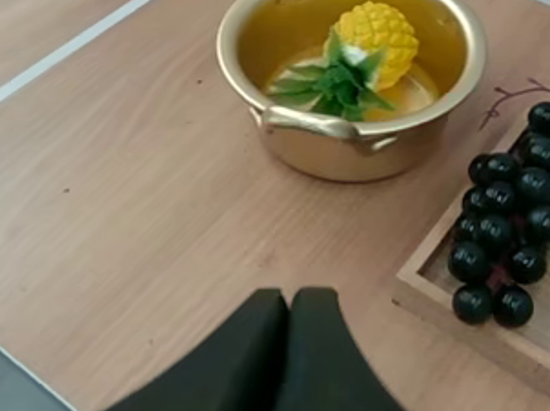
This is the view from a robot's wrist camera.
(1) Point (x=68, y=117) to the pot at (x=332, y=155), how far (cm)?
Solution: I'd say 19.5 cm.
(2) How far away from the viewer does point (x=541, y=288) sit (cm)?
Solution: Maybe 38.0 cm.
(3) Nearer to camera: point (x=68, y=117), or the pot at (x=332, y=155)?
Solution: Pretty sure it's the pot at (x=332, y=155).
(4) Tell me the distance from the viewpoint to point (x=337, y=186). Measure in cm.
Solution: 44.6 cm, roughly.
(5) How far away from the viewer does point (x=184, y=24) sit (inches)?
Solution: Close to 21.8 in.
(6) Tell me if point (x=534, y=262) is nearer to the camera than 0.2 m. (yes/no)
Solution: No
